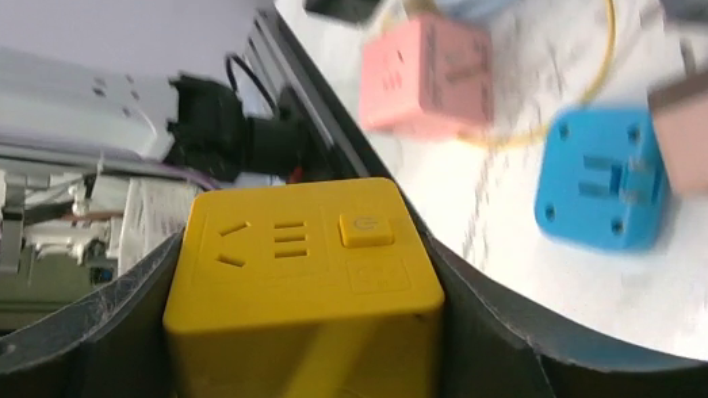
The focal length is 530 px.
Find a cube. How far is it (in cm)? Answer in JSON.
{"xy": [428, 69], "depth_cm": 29.9}
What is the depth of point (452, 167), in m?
0.351
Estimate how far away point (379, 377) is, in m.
0.111
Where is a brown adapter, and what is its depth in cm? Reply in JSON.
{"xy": [701, 111], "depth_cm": 18.9}
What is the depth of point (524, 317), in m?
0.087
